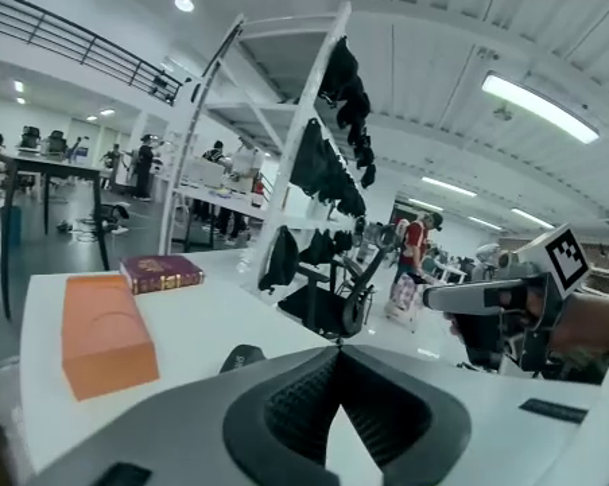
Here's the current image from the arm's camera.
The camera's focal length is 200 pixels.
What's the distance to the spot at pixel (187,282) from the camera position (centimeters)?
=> 59.2 centimeters
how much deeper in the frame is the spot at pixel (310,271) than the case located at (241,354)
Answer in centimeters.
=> 85.9 centimeters
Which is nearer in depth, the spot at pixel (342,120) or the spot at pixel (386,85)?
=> the spot at pixel (342,120)
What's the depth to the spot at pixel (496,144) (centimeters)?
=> 213.1 centimeters
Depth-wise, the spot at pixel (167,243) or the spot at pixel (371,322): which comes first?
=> the spot at pixel (167,243)
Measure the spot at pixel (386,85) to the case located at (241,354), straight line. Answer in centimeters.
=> 312.3 centimeters
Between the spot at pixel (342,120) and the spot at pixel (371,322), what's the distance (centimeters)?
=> 217.1 centimeters
